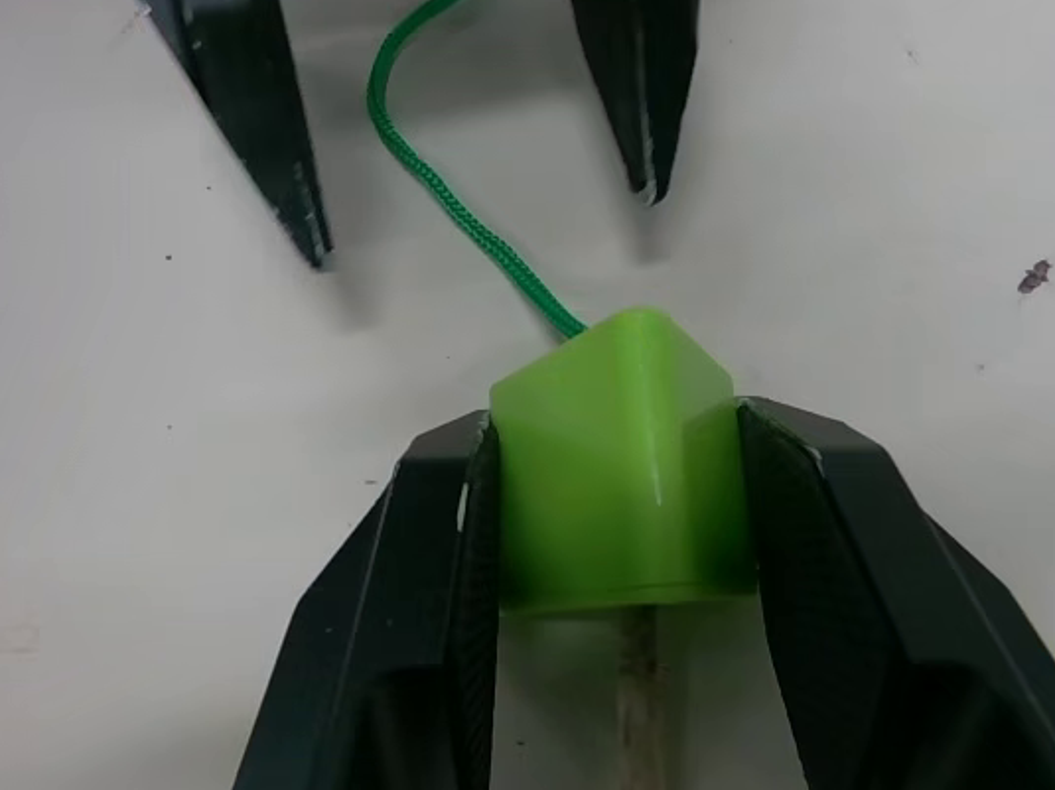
Operator: Could you tell me the width of the lime green block in centimeters?
Robot: 2.8
Operator: the depth at the lime green block in centimeters?
Robot: 8.1
